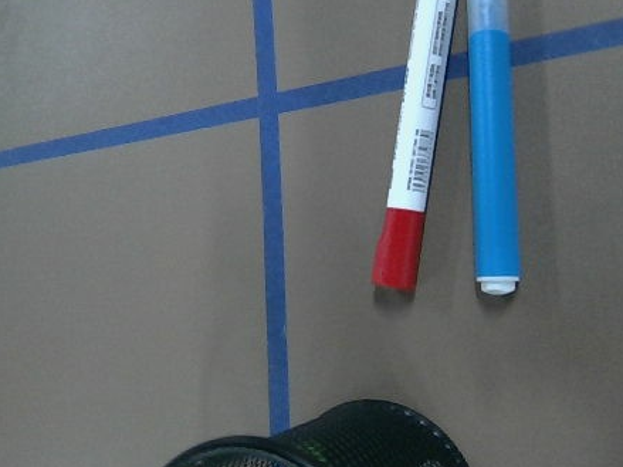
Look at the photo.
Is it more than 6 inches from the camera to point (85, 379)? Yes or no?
Yes.

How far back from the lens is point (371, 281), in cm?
About 26.8 centimeters.

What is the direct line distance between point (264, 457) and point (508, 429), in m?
About 0.106 meters.

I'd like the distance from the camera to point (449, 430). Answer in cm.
About 24.9 centimeters.

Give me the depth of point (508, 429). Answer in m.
About 0.239 meters.

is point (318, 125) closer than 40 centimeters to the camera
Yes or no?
Yes.

